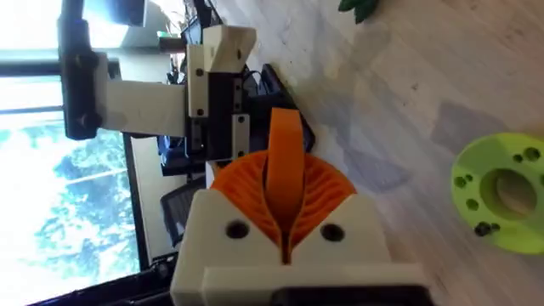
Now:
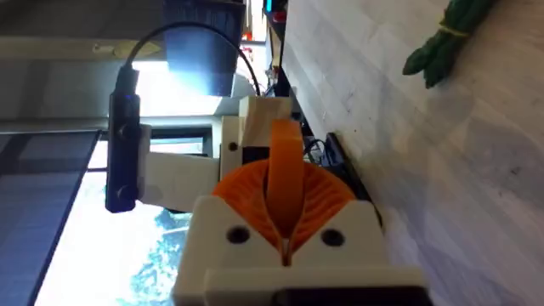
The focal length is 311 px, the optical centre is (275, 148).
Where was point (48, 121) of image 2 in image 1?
out of view
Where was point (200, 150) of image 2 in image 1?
hidden
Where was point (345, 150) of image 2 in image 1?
[281, 80]
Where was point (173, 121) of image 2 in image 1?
hidden
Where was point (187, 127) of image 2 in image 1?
hidden
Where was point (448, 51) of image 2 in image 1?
out of view
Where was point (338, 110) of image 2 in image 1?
[273, 43]
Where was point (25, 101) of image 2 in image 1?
out of view
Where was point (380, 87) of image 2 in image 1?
[315, 21]
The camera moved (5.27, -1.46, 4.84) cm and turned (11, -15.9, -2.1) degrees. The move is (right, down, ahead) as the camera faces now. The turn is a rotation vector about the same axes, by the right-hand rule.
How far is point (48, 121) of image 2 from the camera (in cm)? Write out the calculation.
Same point in image 1: out of view, so can't triangulate
Depth ≈ 309.9 cm
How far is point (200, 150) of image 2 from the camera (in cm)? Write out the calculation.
Same point in image 1: hidden, so can't triangulate
Depth ≈ 323.5 cm
